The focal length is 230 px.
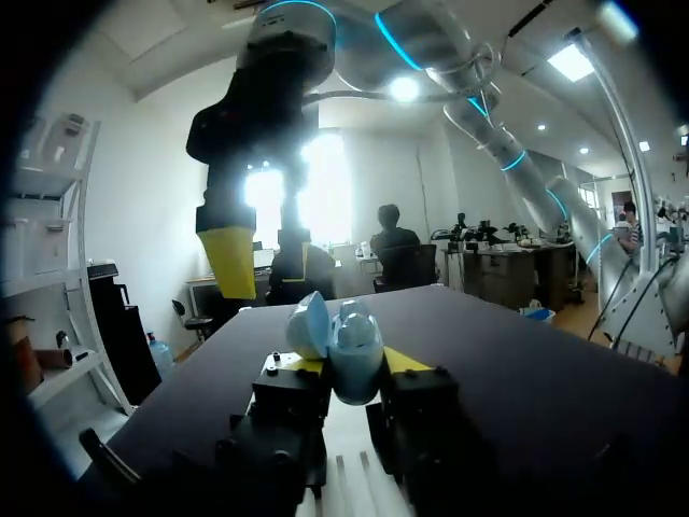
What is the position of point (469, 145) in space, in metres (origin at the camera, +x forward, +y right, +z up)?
(2.538, 1.593, 1.628)

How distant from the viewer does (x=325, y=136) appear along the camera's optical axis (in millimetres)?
2631

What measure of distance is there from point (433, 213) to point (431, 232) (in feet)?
0.868

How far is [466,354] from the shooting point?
0.283 metres

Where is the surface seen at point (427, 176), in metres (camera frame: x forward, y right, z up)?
(2.948, 1.043, 1.247)

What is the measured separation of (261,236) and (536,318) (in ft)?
9.572

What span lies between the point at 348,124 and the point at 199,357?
3.025 m

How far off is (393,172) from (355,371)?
10.200ft

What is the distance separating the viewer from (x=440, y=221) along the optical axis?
119.87 inches

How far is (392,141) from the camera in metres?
2.821

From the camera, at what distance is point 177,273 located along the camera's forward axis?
1838 mm

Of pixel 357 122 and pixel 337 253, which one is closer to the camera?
pixel 337 253

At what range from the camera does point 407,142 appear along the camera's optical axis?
2.854 metres

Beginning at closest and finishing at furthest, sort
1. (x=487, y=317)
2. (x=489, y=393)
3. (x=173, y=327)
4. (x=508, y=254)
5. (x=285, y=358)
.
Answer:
(x=489, y=393), (x=285, y=358), (x=487, y=317), (x=508, y=254), (x=173, y=327)

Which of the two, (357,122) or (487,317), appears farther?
(357,122)

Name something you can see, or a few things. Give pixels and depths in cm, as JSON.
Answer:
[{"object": "case", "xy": [355, 349], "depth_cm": 9.2}]

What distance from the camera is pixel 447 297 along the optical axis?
0.588 meters

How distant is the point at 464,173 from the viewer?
260.6 centimetres
